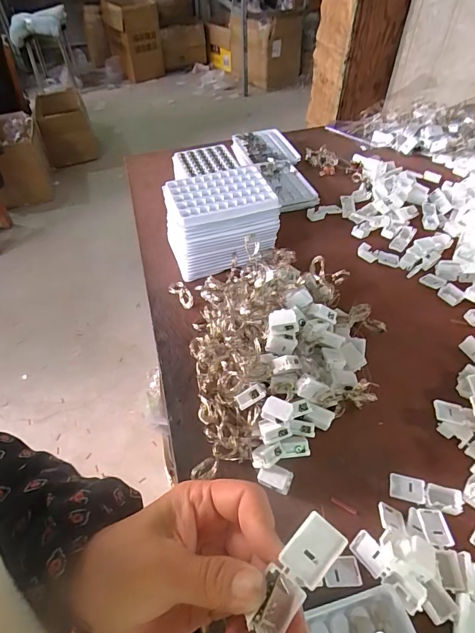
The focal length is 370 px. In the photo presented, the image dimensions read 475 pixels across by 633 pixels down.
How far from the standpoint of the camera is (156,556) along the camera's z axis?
18.1cm

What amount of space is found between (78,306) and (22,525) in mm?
1453

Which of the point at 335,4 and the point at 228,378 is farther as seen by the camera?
the point at 335,4

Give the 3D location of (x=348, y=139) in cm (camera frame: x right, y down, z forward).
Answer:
(22.8, -36.5, 78.5)

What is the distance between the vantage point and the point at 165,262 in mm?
539

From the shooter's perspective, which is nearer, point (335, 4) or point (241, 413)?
point (241, 413)

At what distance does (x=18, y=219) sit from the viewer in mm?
1831

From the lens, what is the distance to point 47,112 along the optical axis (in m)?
2.102

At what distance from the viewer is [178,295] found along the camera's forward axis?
484 millimetres

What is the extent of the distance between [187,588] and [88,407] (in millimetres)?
1088

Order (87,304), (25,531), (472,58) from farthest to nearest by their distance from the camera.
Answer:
1. (87,304)
2. (472,58)
3. (25,531)

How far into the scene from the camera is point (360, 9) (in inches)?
43.81

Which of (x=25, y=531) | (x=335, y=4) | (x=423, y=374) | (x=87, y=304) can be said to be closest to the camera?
(x=25, y=531)

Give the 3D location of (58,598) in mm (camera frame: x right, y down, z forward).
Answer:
(-95, 149, 190)

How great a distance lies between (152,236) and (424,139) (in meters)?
0.541

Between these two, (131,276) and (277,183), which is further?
(131,276)

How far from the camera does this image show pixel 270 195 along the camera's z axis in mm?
461

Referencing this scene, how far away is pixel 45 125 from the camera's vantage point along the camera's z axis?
6.691 ft

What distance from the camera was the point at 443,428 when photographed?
36.0 cm

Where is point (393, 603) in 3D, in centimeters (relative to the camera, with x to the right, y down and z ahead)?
(11.0, 20.6, 26.8)

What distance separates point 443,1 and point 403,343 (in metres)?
1.104

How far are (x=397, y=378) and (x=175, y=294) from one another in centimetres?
28.1

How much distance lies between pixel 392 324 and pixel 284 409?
0.205 m
